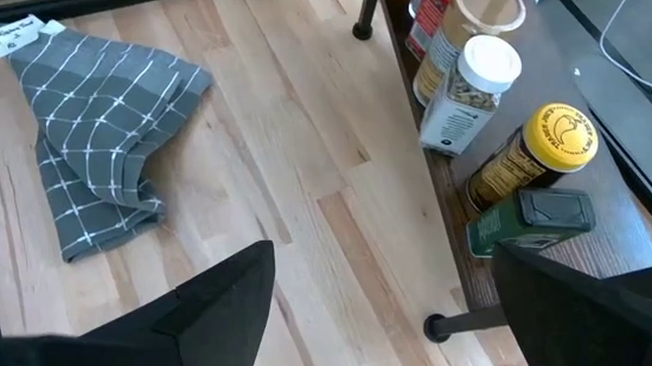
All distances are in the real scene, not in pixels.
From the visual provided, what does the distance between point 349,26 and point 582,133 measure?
0.40 m

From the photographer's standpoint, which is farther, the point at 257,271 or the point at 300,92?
the point at 300,92

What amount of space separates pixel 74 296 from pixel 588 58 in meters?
2.17

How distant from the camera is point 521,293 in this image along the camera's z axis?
8.8cm

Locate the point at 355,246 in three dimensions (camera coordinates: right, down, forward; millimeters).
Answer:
(33, 72, 429)

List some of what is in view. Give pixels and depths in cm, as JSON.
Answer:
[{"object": "white-lidded jar", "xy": [473, 83], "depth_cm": 27.5}, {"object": "yellow-lidded bottle", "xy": [532, 154], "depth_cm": 25.6}, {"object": "green tin", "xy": [532, 218], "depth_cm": 25.0}]

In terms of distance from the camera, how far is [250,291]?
87 millimetres

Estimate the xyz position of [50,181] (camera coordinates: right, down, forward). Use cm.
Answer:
(-27.6, -0.1, 40.0)

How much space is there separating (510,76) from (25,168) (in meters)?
0.48

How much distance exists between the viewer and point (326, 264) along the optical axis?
41.8cm

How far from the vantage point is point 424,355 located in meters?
0.39

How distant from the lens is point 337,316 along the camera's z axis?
15.59 inches

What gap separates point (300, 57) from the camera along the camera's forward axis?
0.53 meters

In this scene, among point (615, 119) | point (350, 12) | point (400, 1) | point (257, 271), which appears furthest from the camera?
point (615, 119)

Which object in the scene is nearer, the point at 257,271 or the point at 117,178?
the point at 257,271

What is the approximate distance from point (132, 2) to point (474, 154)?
49.0 centimetres

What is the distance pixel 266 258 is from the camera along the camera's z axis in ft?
0.32

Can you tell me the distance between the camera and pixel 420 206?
0.46 metres
